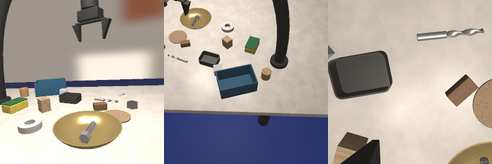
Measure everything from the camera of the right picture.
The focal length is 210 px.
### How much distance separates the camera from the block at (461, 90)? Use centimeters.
34.7cm

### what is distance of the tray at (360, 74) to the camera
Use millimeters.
371mm

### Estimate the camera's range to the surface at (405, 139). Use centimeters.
39.9cm

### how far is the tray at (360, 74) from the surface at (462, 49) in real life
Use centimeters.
18.1cm

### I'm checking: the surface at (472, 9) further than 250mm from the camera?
yes

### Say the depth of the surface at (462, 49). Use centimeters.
35.8cm

